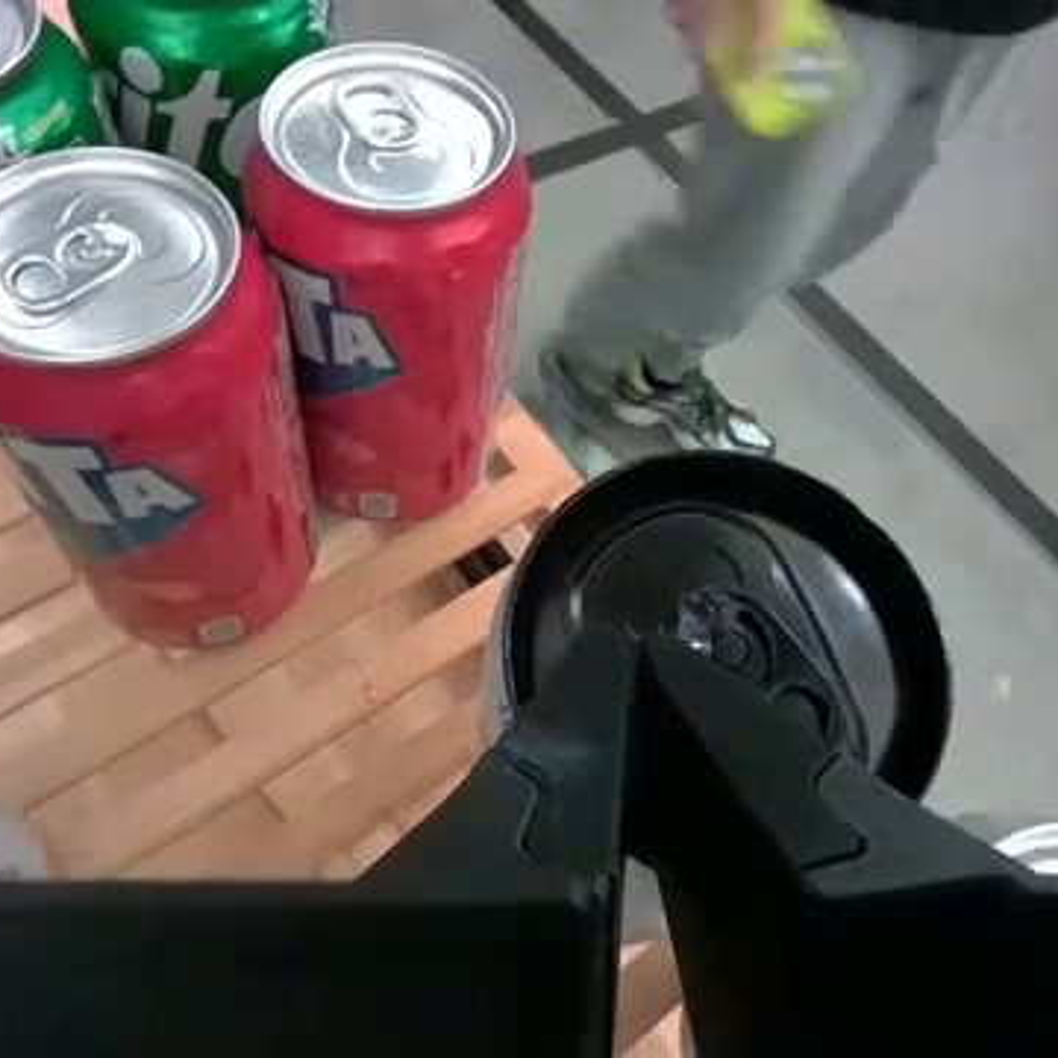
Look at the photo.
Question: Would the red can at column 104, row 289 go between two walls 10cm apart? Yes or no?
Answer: Yes

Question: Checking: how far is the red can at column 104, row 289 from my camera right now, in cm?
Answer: 17.2cm

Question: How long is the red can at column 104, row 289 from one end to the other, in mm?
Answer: 122mm

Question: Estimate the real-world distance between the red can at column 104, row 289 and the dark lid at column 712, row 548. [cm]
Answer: 12.0cm

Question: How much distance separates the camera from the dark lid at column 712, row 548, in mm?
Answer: 132mm

